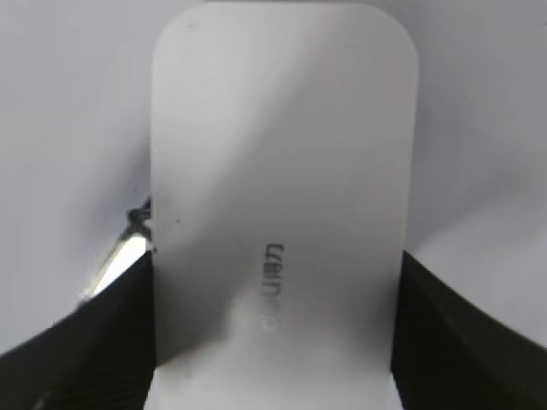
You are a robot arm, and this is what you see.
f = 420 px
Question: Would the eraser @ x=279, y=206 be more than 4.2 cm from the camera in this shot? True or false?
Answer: true

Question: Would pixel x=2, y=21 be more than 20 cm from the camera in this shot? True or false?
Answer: false

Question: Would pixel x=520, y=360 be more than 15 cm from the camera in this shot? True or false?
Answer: false

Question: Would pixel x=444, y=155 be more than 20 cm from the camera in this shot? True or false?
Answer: false

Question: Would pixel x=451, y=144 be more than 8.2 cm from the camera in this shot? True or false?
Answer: true

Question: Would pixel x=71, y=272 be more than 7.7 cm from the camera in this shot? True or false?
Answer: true

